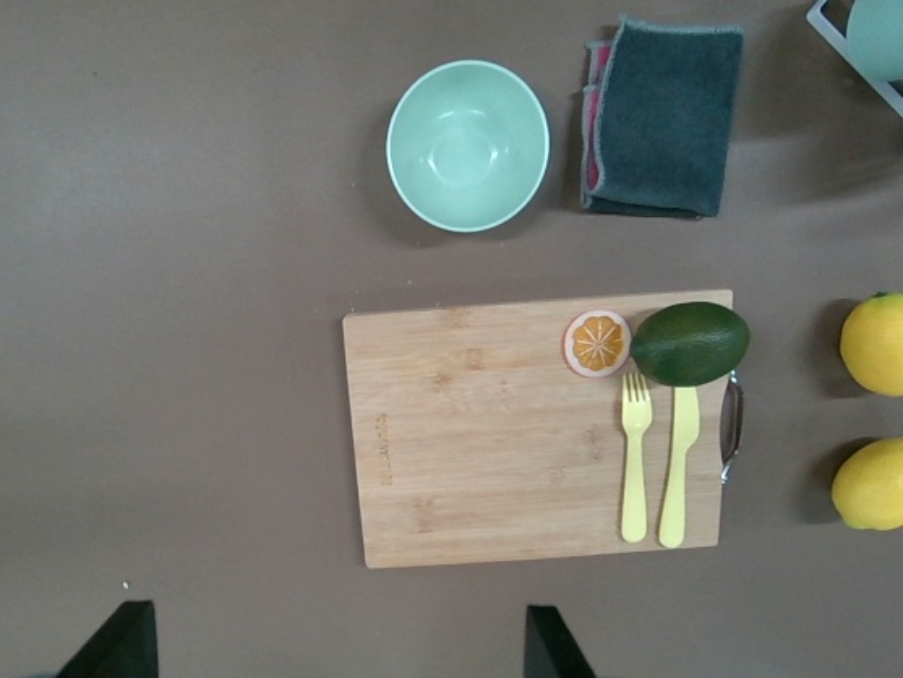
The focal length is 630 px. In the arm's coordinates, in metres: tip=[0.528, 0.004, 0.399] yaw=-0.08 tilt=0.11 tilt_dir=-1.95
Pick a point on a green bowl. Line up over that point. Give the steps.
Green bowl: at (469, 137)
Where the gripper would land: (384, 363)
Gap right in the image ≈ 0.071 m
Gap up in the image ≈ 0.182 m
Image right, in the arm's axes = (cos(yaw), sin(yaw)) = (cos(-0.08), sin(-0.08)) = (0.997, -0.080)
Image up, in the arm's axes = (-sin(yaw), cos(yaw)) = (0.080, 0.997)
Move = gap right * image right + gap up * image up = 0.071 * (0.997, -0.080) + 0.182 * (0.080, 0.997) = (0.085, 0.176) m
Goal = tip + move = (0.528, 0.004) + (0.085, 0.176) = (0.613, 0.180) m
Distance to move = sqrt(0.085^2 + 0.176^2) = 0.195 m
Lined up before moving (within 0.02 m)? 0.195 >= 0.02, so no
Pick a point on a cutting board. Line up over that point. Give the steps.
Cutting board: at (490, 450)
Where the gripper would land: (384, 363)
Gap right in the image ≈ 0.093 m
Gap up in the image ≈ -0.080 m
Image right, in the arm's axes = (cos(yaw), sin(yaw)) = (cos(-0.08), sin(-0.08)) = (0.997, -0.080)
Image up, in the arm's axes = (-sin(yaw), cos(yaw)) = (0.080, 0.997)
Move = gap right * image right + gap up * image up = 0.093 * (0.997, -0.080) + (-0.080) * (0.080, 0.997) = (0.086, -0.087) m
Goal = tip + move = (0.528, 0.004) + (0.086, -0.087) = (0.614, -0.083) m
Distance to move = sqrt(0.086^2 + (-0.087)^2) = 0.122 m
Lined up before moving (within 0.02 m)? 0.122 >= 0.02, so no
